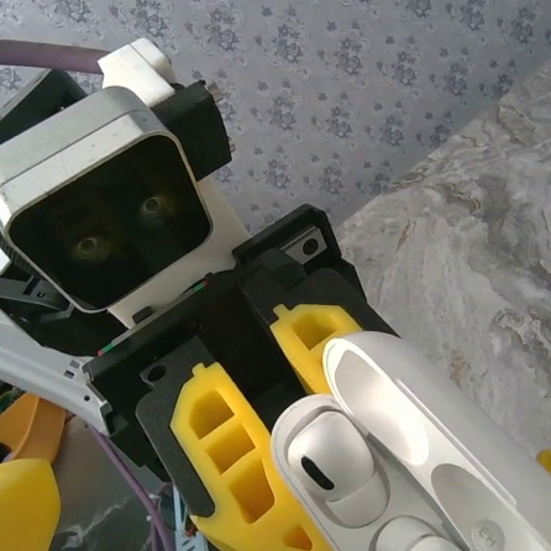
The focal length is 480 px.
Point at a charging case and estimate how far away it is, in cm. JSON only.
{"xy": [455, 473], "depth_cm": 7.5}
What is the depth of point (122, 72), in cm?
12.2
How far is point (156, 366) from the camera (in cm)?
14.6
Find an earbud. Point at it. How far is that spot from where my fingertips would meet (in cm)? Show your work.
Where the fingertips would meet: pixel (293, 477), depth ≈ 9.3 cm
Earbud: pixel (331, 460), depth ≈ 9.4 cm
Ahead = object depth - fingertip depth = 9.4 - 9.3 = 0.1 cm
Right of the fingertips ≈ 0.7 cm
Down from the fingertips ≈ -0.3 cm
Straight-line distance = √(ahead² + right² + down²) = √(0.1² + 0.7² + (-0.3)²) = 0.8 cm
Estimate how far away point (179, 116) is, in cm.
11.2
